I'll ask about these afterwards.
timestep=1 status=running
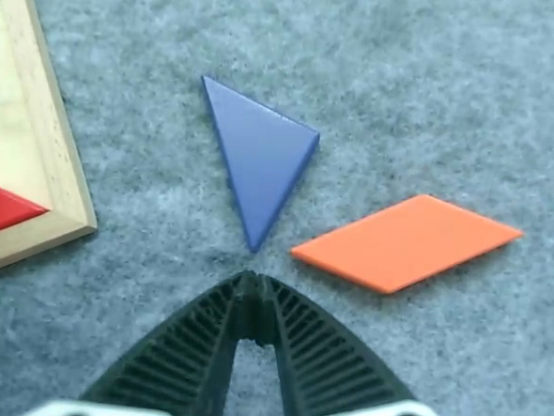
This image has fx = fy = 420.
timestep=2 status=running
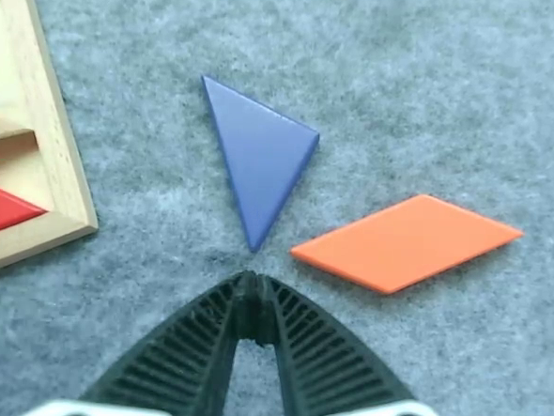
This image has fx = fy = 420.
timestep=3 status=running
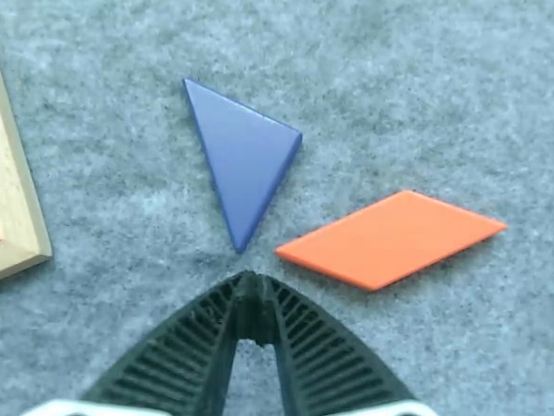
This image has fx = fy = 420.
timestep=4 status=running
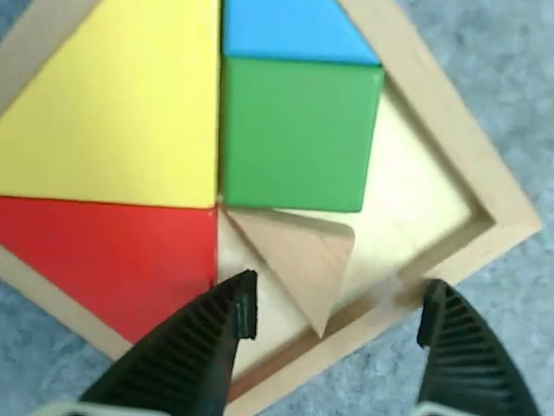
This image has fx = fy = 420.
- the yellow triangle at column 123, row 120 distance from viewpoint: 103 millimeters
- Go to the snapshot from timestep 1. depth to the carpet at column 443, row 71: 165 millimeters
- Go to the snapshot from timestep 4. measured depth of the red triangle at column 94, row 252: 118 millimeters
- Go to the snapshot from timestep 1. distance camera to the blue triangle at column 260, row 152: 150 millimeters
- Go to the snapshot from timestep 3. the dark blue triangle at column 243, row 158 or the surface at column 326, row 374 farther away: the dark blue triangle at column 243, row 158
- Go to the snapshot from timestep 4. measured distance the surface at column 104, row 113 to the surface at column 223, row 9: 37 millimeters
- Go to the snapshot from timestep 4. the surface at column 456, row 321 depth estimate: 98 millimeters
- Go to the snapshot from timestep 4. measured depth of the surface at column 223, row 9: 94 millimeters
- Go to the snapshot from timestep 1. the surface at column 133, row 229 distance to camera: 153 millimeters
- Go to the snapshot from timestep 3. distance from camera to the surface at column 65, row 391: 138 millimeters
